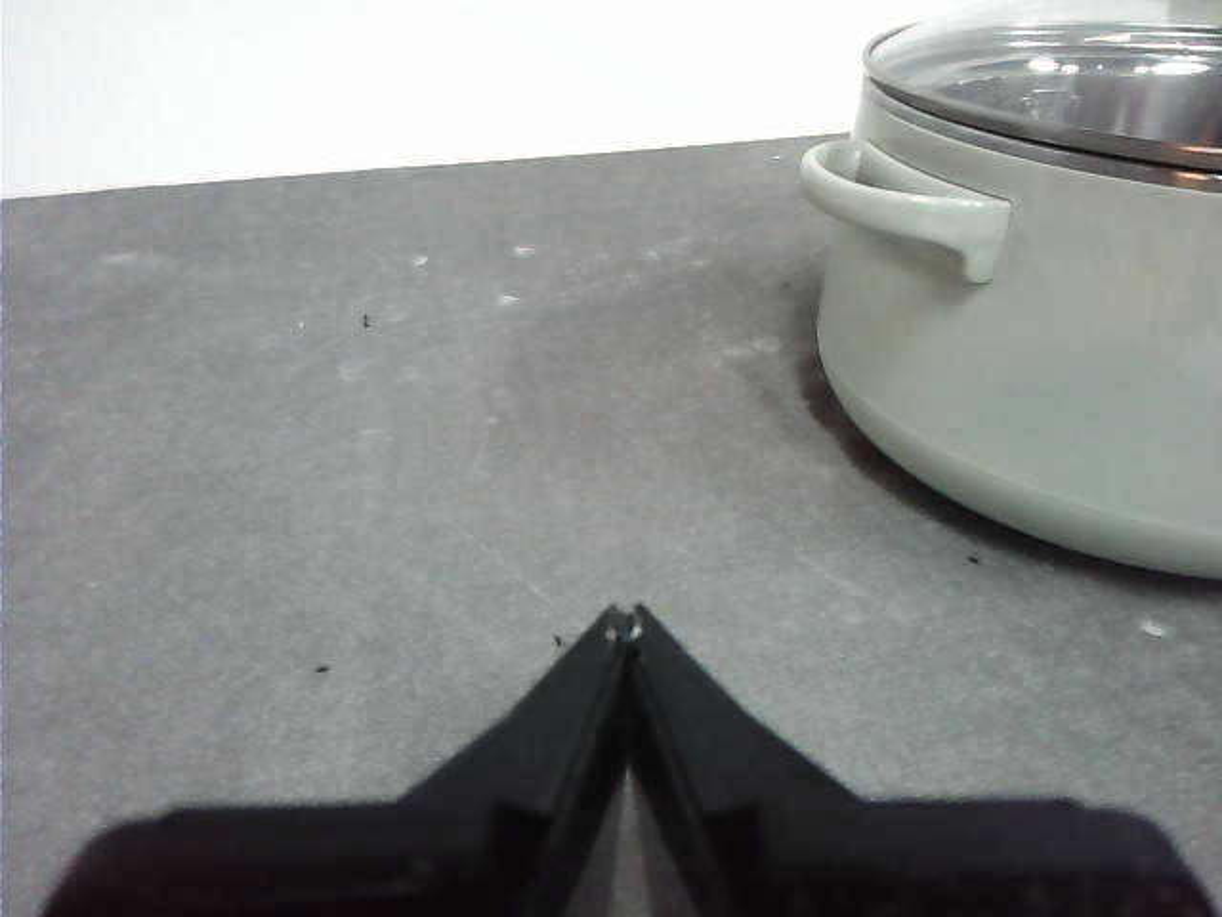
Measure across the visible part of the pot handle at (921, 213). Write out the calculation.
Actual size ~ 6.6 cm
Endpoints: (800, 163), (1001, 246)
Size in the image = sqrt((1001 - 800)**2 + (246 - 163)**2) = 217 px
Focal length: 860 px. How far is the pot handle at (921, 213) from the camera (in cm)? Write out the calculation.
Depth = focal length * actual size / size in the image = 860 * 6.6 / 217 = 26.2 cm
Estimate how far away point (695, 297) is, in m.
0.483
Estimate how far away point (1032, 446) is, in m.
0.266
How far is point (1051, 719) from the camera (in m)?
0.245
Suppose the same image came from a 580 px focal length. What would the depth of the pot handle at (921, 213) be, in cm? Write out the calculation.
Depth = focal length * actual size / size in the image = 580 * 6.6 / 217 = 17.6 cm
